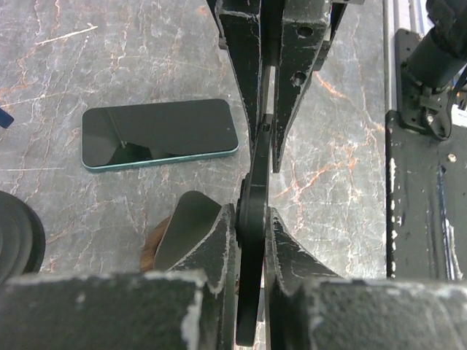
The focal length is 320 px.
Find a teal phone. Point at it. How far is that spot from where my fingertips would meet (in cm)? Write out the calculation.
Where the fingertips would meet: at (256, 215), depth ~ 14.9 cm
Teal phone: at (157, 133), depth ~ 31.1 cm
Forward = object depth - fingertip depth = 31.1 - 14.9 = 16.2 cm
Right of the fingertips ~ -9.9 cm
Down from the fingertips ~ -6.1 cm
Straight-line distance = sqrt(forward**2 + right**2 + down**2) = sqrt(16.2**2 + (-9.9)**2 + (-6.1)**2) = 19.9 cm
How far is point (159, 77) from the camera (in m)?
0.354
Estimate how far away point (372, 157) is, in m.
0.362
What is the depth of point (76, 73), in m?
0.334
